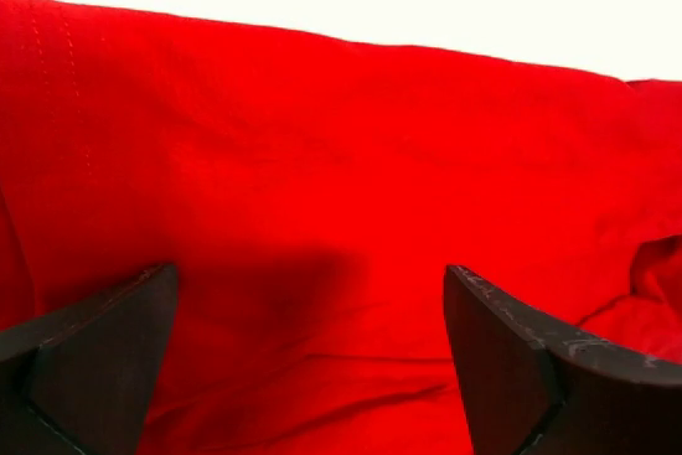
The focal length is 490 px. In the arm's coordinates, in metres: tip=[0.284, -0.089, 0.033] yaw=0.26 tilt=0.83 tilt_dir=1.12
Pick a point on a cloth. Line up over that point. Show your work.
Cloth: pixel (332, 166)
Where the gripper would land: (273, 256)
Gap right in the picture: about 0.025 m
Gap up in the picture: about 0.028 m
Picture right, in the arm's axes = (cos(yaw), sin(yaw)) = (cos(0.26), sin(0.26)) = (0.966, 0.257)
Picture up, in the arm's axes = (-sin(yaw), cos(yaw)) = (-0.257, 0.966)
Move = gap right * picture right + gap up * picture up = 0.025 * (0.966, 0.257) + 0.028 * (-0.257, 0.966) = (0.017, 0.033) m
Target = tip + move = (0.284, -0.089) + (0.017, 0.033) = (0.301, -0.056) m
Length of the move = sqrt(0.017^2 + 0.033^2) = 0.037 m
Lined up before moving (within 0.02 m)? 0.037 >= 0.02, so no
